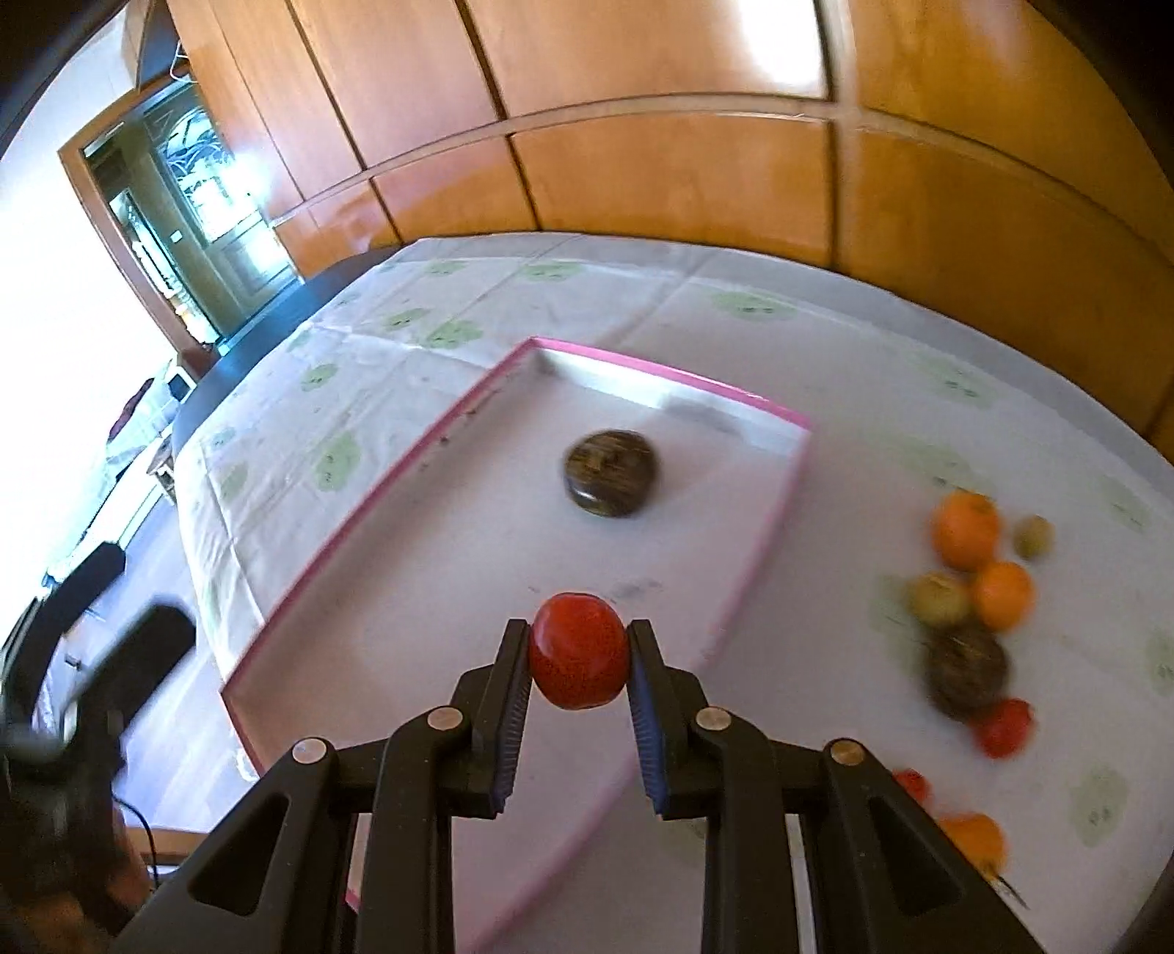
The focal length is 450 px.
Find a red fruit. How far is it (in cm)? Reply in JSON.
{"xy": [577, 634], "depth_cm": 10.2}
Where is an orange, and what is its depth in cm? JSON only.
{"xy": [955, 538], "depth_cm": 15.4}
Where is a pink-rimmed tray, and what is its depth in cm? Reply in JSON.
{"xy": [470, 531], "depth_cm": 23.8}
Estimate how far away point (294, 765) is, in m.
0.057
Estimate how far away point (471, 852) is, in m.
0.145
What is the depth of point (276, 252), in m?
2.806
